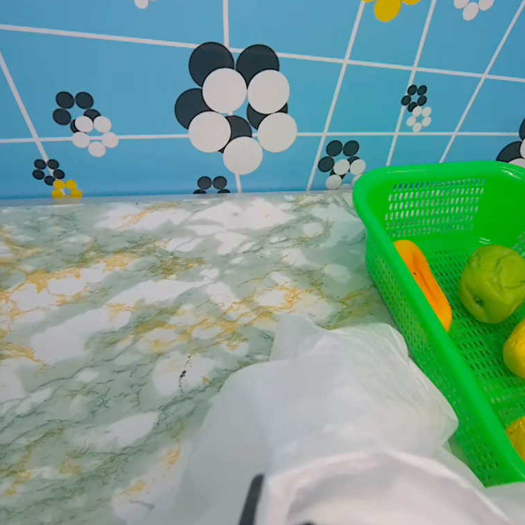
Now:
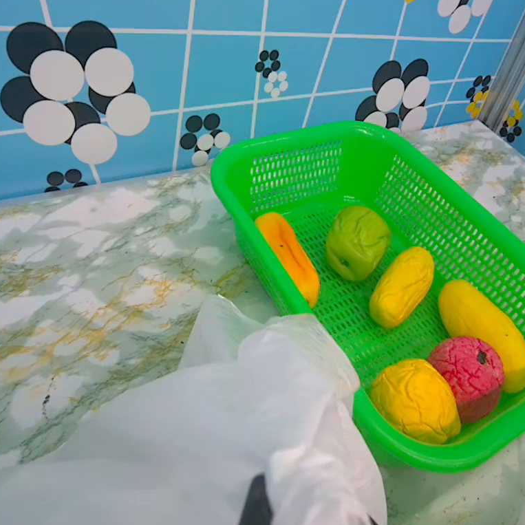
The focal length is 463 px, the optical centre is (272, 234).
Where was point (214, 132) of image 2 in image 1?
[351, 158]
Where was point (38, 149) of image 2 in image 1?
[196, 154]
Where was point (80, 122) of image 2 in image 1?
[234, 134]
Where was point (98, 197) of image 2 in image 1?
[240, 204]
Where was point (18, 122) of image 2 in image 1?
[184, 128]
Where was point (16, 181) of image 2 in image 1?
[172, 180]
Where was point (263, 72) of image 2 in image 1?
[409, 106]
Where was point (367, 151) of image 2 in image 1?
[511, 193]
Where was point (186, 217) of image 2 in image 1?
[318, 234]
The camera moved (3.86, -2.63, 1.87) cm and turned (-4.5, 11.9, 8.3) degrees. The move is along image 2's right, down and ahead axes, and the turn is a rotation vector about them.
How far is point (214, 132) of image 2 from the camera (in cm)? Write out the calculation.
In image 1: (351, 158)
Lens distortion: small, but non-square pixels can throw off triangulation
Depth ~ 65.9 cm
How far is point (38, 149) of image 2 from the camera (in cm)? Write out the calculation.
In image 1: (196, 154)
Lens distortion: small
Corrected for the turn = (196, 154) rotated by (4.5, -11.9, -8.3) degrees = (76, 130)
Disparity in x = 76 - 38 = 38 px
Pixels from centre = 76 - 272 = -196 px
Depth = (focal length * move right - pixels from centre * move ahead) / disparity = (463 * 3.86 - (-196) * 1.87) / 38 = (1787.18 - (-366.52)) / 38 = 2153.7 / 38 = 56.7 cm
